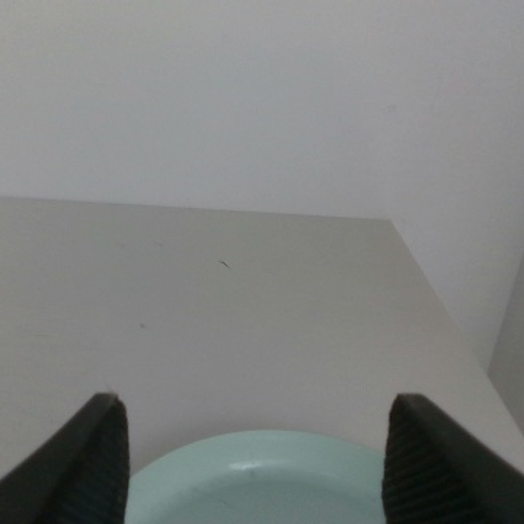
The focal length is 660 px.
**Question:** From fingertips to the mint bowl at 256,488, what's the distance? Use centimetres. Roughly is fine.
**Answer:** 22 cm.

